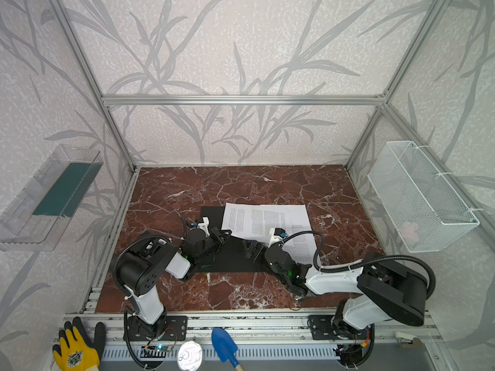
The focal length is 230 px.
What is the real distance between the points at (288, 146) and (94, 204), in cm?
94.8
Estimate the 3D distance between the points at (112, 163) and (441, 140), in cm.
130.4
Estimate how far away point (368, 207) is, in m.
1.123
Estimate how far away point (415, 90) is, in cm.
84.1
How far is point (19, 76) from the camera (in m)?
0.615
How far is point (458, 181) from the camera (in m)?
0.682
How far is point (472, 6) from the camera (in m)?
0.639
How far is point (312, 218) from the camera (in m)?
1.034
